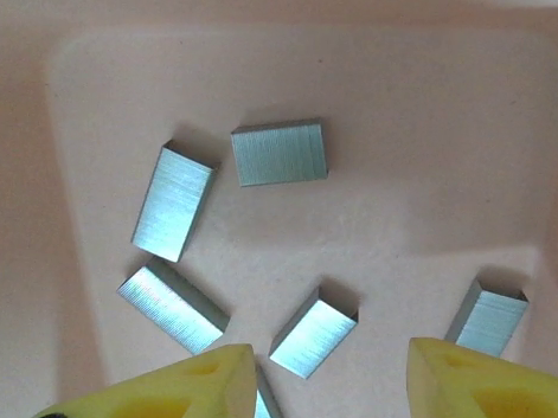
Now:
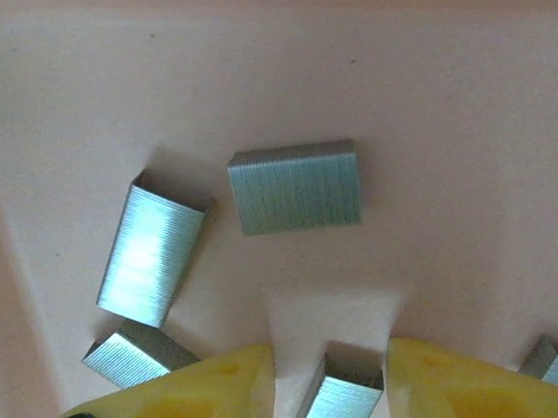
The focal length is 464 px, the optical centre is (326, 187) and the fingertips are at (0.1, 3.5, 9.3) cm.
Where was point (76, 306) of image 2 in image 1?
[115, 245]
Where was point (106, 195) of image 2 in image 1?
[143, 157]
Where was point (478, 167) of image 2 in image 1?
[413, 139]
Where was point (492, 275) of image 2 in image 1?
[431, 224]
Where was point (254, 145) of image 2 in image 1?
[250, 120]
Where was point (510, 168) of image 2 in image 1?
[437, 141]
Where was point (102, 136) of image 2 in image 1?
[143, 114]
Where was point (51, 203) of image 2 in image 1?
[102, 163]
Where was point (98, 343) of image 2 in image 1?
[130, 275]
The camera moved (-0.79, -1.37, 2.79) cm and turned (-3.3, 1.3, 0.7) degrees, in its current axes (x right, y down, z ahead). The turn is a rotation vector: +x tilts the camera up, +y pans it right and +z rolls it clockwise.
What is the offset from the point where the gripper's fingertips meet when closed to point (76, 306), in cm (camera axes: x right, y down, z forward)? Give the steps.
In image 1: (115, 245)
Lens distortion: small
With the camera's turn undone = (115, 245) rotated by (3.3, -1.3, -0.7) degrees = (104, 221)
Disparity in y = 221 - 306 = -85 px
Pixels from centre = 221 - 187 = 34 px
Depth = (focal length * move down - pixels from centre * move ahead) / disparity = (464 * (-1.37) - 34 * 2.79) / (-85) = (-635.68 - 94.86) / (-85) = -730.54 / (-85) = 8.6 cm
Right of the camera = (x - centre x) * depth / focal length = (76 - 326) * 8.6 / 464 = -4.6 cm
Down from the camera = (y - centre y) * depth / focal length = (306 - 187) * 8.6 / 464 = 2.2 cm
From the fingertips = (right, down, depth) - fingertips = (-4.6, 2.2, 8.6) - (0.1, 3.5, 9.3) = (-4.7, -1.3, -0.7) cm
Would closing now pinch that exact spot? maybe
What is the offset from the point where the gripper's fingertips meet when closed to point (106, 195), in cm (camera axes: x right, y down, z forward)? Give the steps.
In image 1: (143, 157)
Lens distortion: small
With the camera's turn undone = (143, 157) rotated by (3.3, -1.3, -0.7) degrees = (129, 132)
Disparity in y = 132 - 195 = -63 px
Pixels from centre = 132 - 187 = -55 px
Depth = (focal length * move down - pixels from centre * move ahead) / disparity = (464 * (-1.37) - (-55) * 2.79) / (-63) = (-635.68 - (-153.45)) / (-63) = -482.23 / (-63) = 7.7 cm
Right of the camera = (x - centre x) * depth / focal length = (106 - 326) * 7.7 / 464 = -3.7 cm
Down from the camera = (y - centre y) * depth / focal length = (195 - 187) * 7.7 / 464 = 0.1 cm
From the fingertips = (right, down, depth) - fingertips = (-3.7, 0.1, 7.7) - (0.1, 3.5, 9.3) = (-3.8, -3.4, -1.6) cm
Would closing now pinch that exact spot? no
